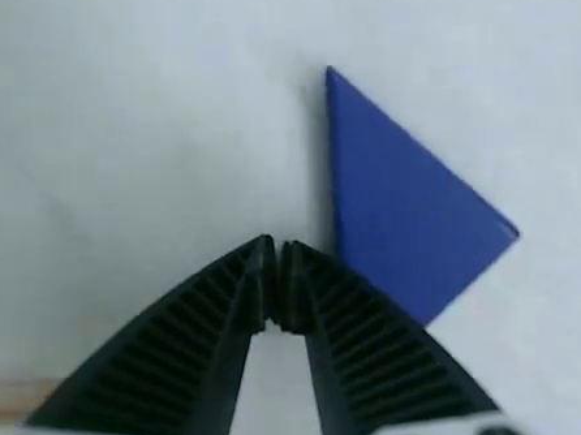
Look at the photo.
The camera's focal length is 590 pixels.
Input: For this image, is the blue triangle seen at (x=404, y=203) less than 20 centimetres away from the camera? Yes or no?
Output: Yes.
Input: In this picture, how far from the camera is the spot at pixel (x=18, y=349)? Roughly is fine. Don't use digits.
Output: Fifteen centimetres.
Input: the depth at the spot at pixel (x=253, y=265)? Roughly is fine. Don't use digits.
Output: Twelve centimetres.
